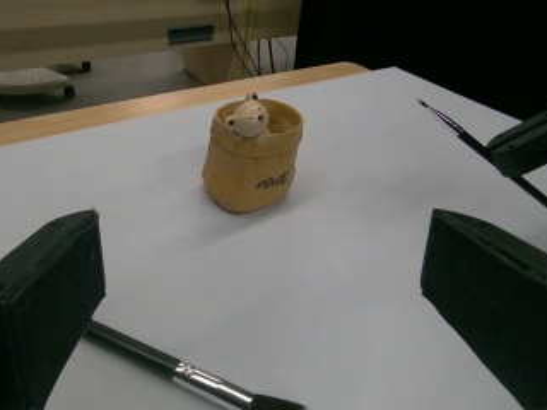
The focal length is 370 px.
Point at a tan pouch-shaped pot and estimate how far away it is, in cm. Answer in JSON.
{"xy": [253, 158], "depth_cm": 29.5}
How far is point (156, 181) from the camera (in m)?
0.361
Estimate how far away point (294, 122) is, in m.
0.327
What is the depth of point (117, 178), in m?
0.362
